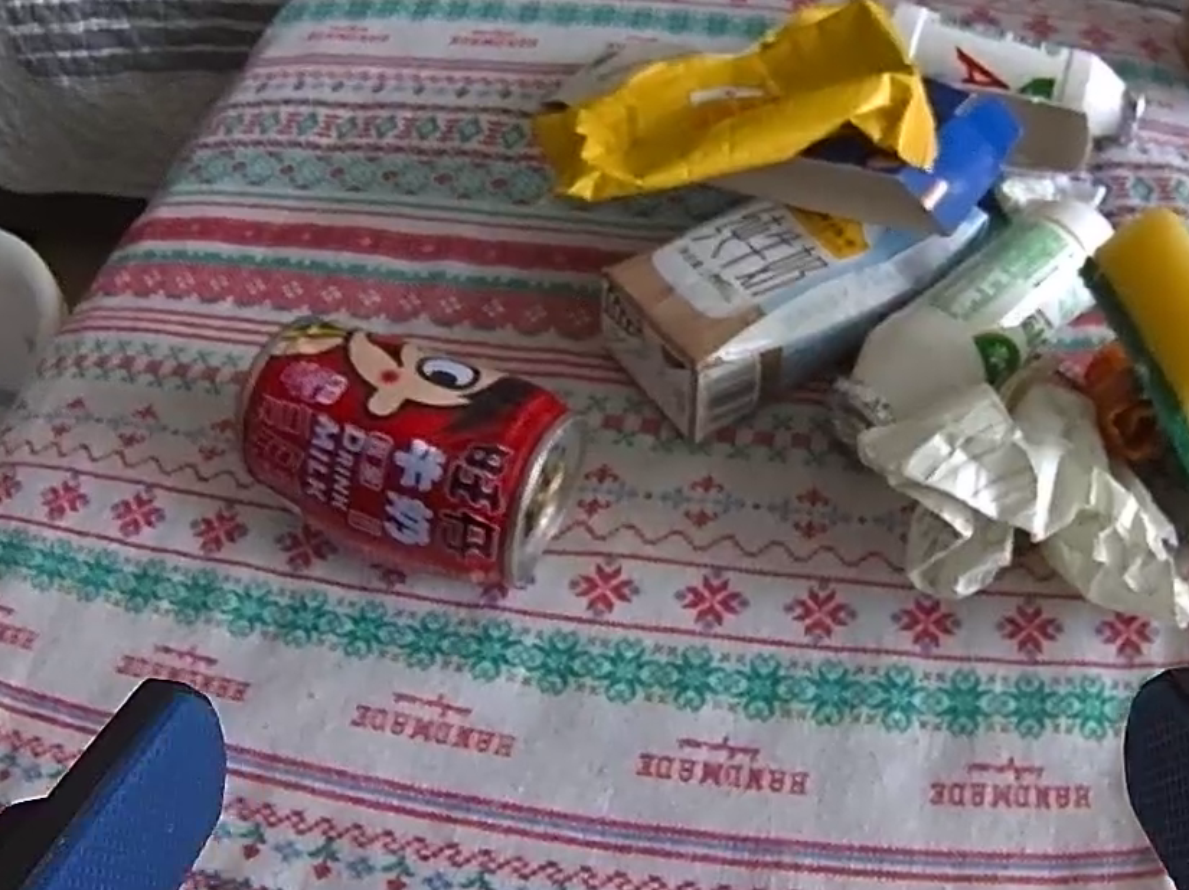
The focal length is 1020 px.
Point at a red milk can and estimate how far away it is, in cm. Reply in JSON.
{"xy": [408, 452], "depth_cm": 25.6}
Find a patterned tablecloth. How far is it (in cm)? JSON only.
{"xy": [682, 774], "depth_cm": 24.0}
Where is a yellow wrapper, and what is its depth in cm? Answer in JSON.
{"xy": [740, 104], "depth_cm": 32.5}
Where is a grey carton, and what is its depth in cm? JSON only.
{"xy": [768, 313], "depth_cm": 30.9}
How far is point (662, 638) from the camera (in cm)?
26.8
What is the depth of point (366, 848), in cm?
22.2
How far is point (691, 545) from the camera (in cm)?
28.9
